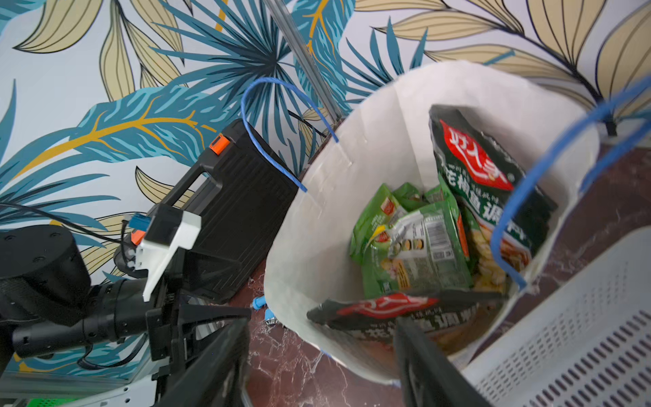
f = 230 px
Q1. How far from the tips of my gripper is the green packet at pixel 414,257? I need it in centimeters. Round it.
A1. About 28 cm.

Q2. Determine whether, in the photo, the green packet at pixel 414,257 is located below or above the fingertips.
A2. Above.

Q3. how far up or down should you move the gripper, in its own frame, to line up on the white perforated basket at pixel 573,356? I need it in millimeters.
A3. 193 mm down.

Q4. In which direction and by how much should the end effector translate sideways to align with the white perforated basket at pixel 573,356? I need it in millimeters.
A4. 304 mm right.

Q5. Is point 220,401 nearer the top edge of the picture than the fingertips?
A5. No.

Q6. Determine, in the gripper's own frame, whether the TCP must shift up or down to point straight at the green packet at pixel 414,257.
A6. Down.

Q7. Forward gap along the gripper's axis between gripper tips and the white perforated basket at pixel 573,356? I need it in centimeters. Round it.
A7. About 11 cm.

